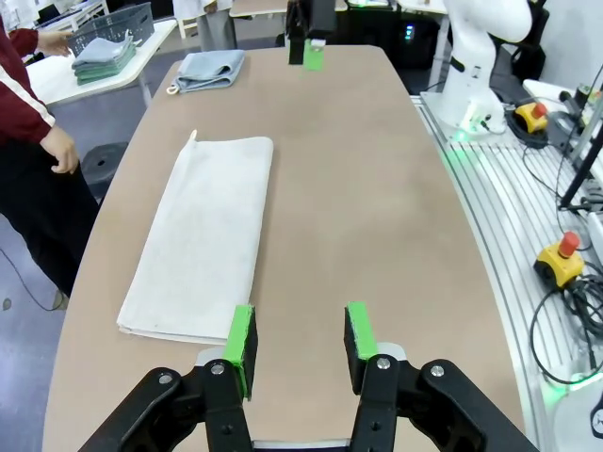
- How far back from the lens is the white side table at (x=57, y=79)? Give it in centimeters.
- It's about 96 cm away.
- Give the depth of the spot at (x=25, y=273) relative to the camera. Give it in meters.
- The spot at (x=25, y=273) sits about 1.48 m away.
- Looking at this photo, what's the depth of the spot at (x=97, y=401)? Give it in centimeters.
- Looks like 33 cm.
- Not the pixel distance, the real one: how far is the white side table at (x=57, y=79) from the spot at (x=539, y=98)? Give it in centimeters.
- Straight line: 173 cm.
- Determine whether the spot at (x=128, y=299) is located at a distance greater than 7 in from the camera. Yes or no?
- yes
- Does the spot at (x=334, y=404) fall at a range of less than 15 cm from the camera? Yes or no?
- no
